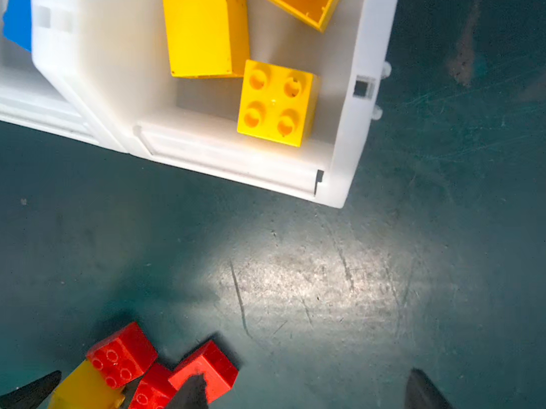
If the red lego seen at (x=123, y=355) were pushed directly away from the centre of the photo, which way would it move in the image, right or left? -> left
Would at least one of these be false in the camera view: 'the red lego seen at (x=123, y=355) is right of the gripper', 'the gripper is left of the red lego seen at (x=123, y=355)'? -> yes
